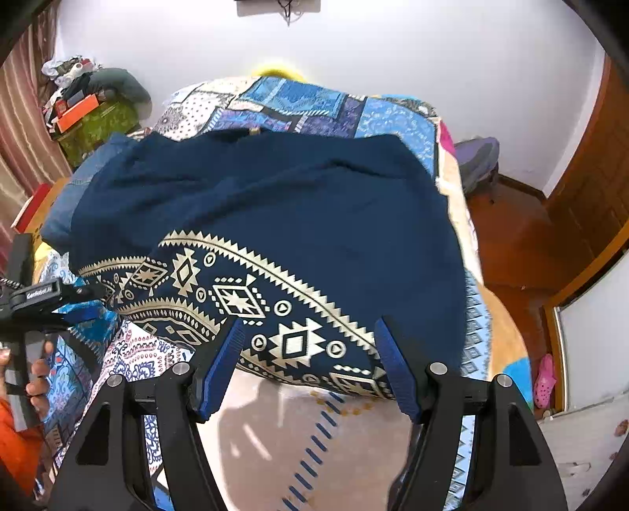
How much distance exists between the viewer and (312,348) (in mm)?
146

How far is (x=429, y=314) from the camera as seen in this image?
5.97 inches

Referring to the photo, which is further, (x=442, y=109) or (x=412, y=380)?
(x=442, y=109)

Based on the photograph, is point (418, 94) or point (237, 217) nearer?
point (237, 217)

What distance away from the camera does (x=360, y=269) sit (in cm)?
17.4

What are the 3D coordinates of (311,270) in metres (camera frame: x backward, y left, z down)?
(-0.173, -0.003, 0.007)

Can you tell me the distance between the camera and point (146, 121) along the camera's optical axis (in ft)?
3.948

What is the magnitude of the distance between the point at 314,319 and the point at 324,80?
4.282ft

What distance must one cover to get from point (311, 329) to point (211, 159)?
212 mm

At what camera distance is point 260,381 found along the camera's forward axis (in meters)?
0.165

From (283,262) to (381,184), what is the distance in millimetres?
116

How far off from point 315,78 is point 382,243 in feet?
4.096

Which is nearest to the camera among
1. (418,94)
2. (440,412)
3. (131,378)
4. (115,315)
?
(440,412)

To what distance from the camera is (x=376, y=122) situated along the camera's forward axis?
1.545ft

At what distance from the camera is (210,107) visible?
45.2cm

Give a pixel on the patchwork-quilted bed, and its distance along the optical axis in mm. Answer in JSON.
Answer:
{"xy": [299, 102], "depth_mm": 491}

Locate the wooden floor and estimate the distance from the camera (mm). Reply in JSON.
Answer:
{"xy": [511, 236], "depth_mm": 1014}

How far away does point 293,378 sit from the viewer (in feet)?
0.498

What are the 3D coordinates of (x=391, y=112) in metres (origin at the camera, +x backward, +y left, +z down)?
(-0.473, -0.199, -0.351)
